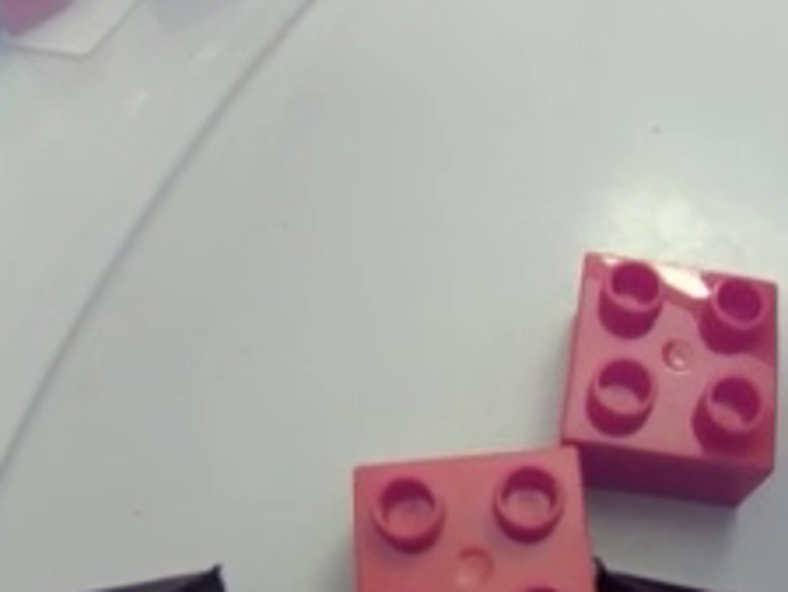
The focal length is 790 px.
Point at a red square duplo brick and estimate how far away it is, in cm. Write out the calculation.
Pixel: (474, 551)
Edges: (358, 582), (588, 561)
Apparent size = √((588 - 358)² + (582 - 561)²) = 231 px
True size ≈ 3.0 cm
Distance from the camera = focal length · true size / apparent size = 790 · 3.0 / 231 = 10.3 cm
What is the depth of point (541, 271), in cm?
14.0
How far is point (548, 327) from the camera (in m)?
0.136
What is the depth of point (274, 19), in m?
0.176
